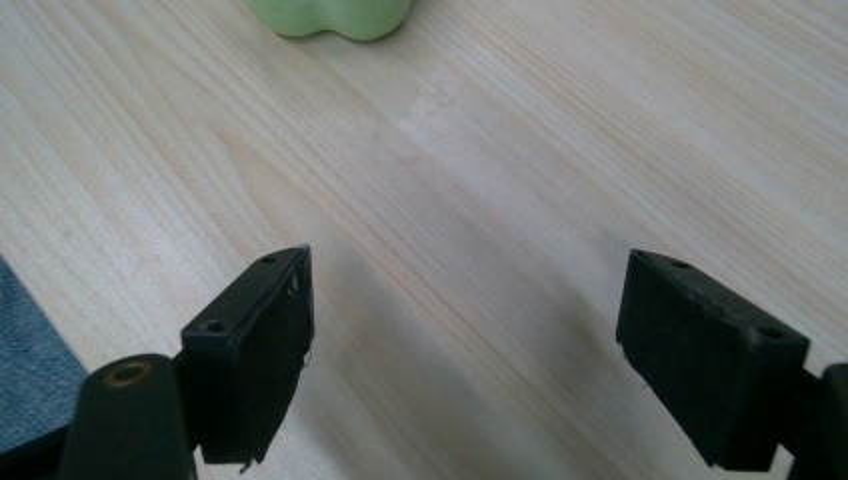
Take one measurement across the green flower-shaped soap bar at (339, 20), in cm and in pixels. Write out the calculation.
True span ≈ 4.2 cm
Edge pixels: (263, 20), (401, 20)
Apparent span = 401 - 263 = 138 px
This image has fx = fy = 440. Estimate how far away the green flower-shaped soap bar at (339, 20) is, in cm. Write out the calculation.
Depth = focal length · true span / apparent span = 440 · 4.2 / 138 = 13.4 cm
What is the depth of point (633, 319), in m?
0.088
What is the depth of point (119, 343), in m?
0.117
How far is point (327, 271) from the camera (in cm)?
12.1
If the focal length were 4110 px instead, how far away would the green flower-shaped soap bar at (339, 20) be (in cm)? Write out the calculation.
Depth = focal length · true span / apparent span = 4110 · 4.2 / 138 = 125.1 cm
